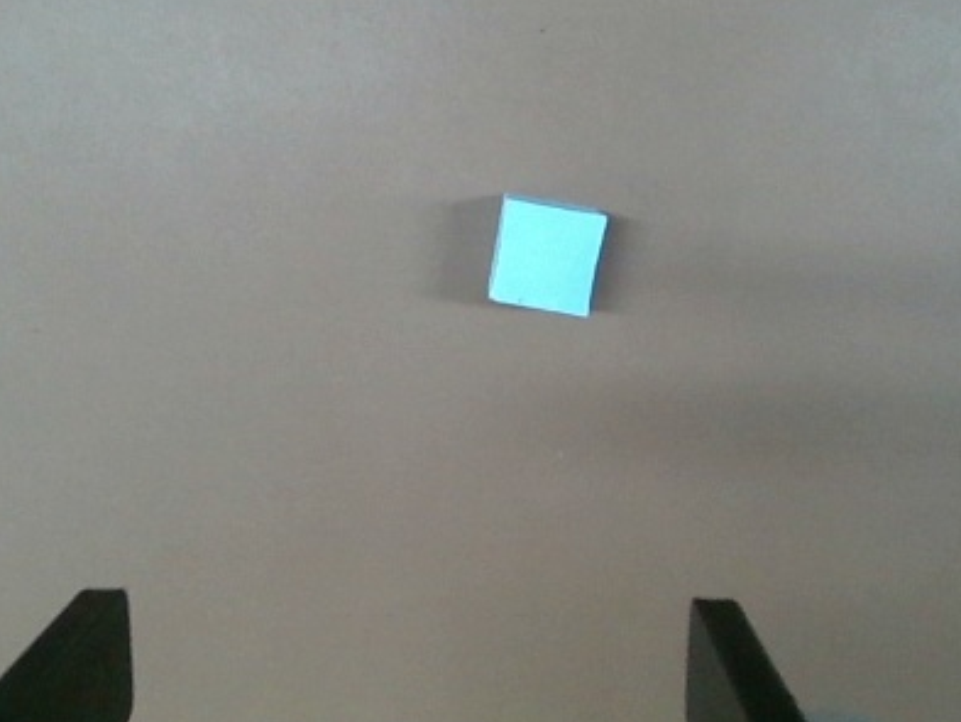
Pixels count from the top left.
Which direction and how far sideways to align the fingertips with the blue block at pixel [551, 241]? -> The left/right gap between the gripper fingers and the blue block at pixel [551, 241] measures 5.6 centimeters to the right.
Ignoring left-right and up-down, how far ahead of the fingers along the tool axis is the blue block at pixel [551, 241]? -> The along-axis distance from the fingertips to the blue block at pixel [551, 241] works out to 38.8 centimeters.
